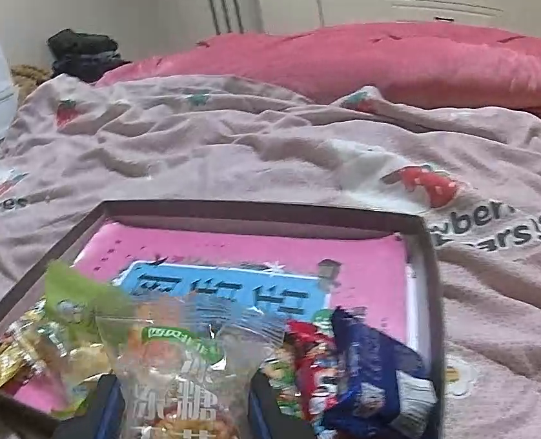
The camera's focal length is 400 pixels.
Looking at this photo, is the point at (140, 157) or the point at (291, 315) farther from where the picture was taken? point at (140, 157)
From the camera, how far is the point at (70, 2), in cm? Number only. 203.7
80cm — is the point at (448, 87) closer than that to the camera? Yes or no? yes
